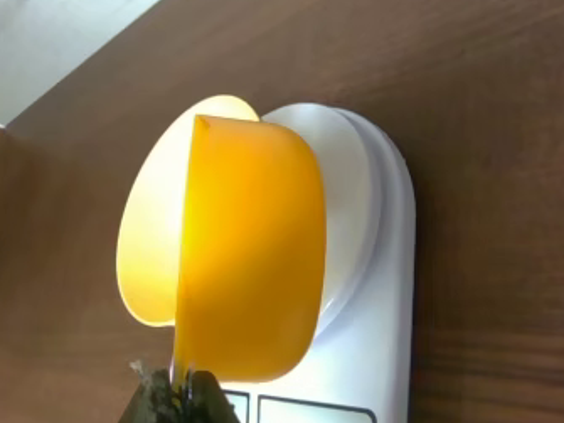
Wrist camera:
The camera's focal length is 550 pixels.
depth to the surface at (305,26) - 40 centimeters
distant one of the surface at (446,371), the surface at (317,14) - the surface at (317,14)
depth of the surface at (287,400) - 26 centimeters
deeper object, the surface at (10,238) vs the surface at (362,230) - the surface at (10,238)
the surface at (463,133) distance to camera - 28 centimeters
